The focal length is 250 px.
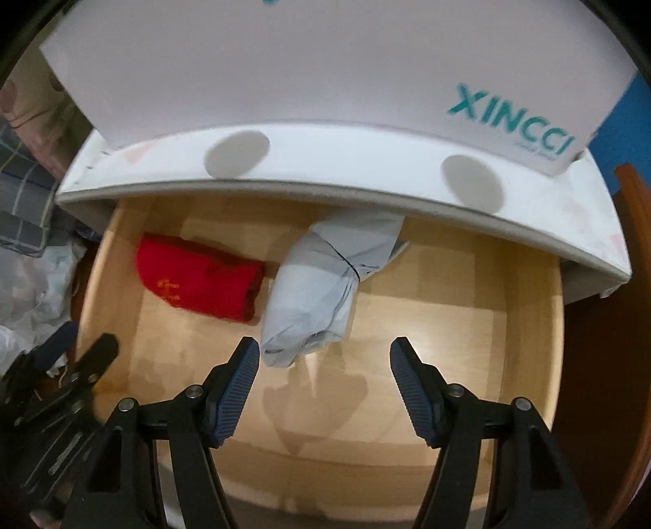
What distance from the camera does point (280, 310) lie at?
0.168 m

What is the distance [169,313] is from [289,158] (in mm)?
206

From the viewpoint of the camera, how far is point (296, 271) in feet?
0.575

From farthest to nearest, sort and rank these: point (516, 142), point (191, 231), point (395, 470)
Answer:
point (191, 231)
point (395, 470)
point (516, 142)

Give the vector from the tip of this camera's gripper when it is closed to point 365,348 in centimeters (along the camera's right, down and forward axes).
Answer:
(3.3, 2.4, 7.3)

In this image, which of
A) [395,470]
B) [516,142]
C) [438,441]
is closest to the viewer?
[438,441]

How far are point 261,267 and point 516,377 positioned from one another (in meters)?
0.255

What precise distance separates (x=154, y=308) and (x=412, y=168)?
10.23 inches

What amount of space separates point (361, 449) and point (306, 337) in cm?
11.8

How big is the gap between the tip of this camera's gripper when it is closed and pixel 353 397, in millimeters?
92

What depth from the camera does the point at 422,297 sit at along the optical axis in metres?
0.213

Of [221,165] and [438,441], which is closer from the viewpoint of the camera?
[438,441]

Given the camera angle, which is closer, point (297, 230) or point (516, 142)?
point (516, 142)

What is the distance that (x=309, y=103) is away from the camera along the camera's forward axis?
0.092 m

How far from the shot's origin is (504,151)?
0.090 m

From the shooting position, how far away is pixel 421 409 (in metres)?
0.070

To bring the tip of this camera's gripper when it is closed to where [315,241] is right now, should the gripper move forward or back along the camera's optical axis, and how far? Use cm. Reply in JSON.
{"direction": "forward", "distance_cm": 5.6}

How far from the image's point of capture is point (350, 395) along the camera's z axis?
0.629 feet

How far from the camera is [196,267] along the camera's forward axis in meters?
0.177

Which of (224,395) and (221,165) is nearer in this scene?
(224,395)

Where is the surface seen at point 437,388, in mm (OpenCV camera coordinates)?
(38, 38, 72)

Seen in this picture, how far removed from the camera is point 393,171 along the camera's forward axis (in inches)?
3.58

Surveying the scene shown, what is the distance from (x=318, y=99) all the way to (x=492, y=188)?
87 mm

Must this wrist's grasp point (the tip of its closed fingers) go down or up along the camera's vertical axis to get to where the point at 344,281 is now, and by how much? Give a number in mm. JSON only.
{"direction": "up", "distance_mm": 33}

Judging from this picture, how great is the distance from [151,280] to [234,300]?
0.278 feet

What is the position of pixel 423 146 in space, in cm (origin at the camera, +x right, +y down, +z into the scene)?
(4.4, -5.9, 9.5)

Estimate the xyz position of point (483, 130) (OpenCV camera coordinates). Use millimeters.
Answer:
(73, -68, 83)
